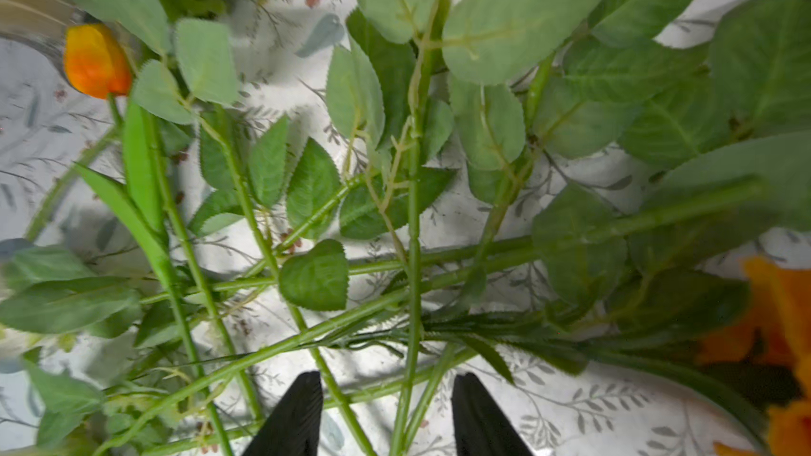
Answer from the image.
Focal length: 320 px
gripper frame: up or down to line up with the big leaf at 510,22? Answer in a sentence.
In the end effector's frame, the vertical direction toward the big leaf at 510,22 is up.
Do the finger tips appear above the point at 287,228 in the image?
No.
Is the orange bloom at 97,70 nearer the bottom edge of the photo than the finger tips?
No.
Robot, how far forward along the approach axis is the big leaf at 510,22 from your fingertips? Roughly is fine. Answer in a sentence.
The axial distance from the jaws to the big leaf at 510,22 is 2 in.
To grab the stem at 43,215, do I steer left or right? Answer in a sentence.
With respect to the fingers, the stem at 43,215 is located on the left.
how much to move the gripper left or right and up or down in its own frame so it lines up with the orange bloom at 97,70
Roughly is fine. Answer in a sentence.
To center the orange bloom at 97,70 on the tool axis, the gripper moves 7 in left and 3 in up.
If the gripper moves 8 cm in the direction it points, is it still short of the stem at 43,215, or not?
yes
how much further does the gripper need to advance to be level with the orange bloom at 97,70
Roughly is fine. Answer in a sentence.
Only counting the approach direction, the orange bloom at 97,70 is forward of the fingertip plane by 6 in.
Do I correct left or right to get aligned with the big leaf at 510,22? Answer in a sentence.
With the gripper as reference, the big leaf at 510,22 sits to the right.
